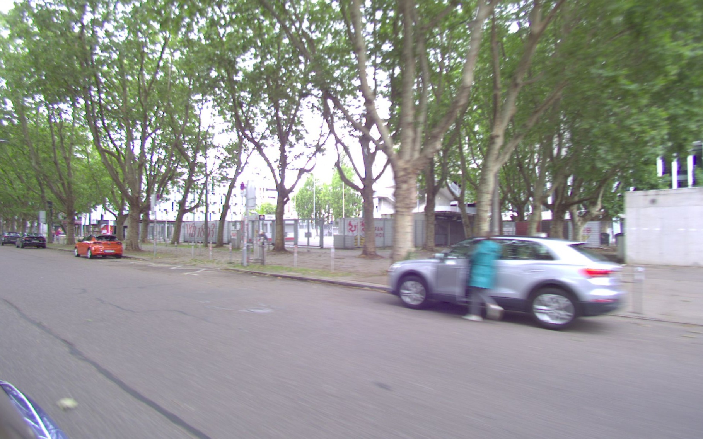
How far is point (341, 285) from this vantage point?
11950 millimetres

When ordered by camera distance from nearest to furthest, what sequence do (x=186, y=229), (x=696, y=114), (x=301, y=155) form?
(x=696, y=114), (x=301, y=155), (x=186, y=229)

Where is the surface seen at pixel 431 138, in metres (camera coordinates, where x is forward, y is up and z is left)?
(11.91, 2.40, -2.44)

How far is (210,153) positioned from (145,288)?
111 feet

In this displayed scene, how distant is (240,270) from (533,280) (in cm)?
1196

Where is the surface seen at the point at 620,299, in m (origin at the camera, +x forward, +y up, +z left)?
(6.01, -1.19, -4.10)

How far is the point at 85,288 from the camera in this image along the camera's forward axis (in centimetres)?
1014

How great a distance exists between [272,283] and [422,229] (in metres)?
25.7

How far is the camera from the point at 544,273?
661 centimetres

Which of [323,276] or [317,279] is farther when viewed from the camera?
[323,276]

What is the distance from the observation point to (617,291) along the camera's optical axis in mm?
6094

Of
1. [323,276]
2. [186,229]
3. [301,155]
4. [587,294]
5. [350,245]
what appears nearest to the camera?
[587,294]

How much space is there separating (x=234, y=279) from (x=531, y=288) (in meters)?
9.78

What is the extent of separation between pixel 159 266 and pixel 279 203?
10.5m

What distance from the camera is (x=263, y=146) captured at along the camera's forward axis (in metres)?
32.1

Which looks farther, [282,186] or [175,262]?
[282,186]

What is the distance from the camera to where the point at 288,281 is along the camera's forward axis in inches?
522

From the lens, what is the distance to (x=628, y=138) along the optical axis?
2001 centimetres

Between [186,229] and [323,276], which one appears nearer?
[323,276]

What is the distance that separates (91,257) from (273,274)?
1408 centimetres

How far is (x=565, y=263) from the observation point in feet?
21.5

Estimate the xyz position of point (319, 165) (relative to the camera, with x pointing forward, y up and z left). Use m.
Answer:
(33.87, 4.61, 2.83)

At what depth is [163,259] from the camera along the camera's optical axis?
22.4 metres
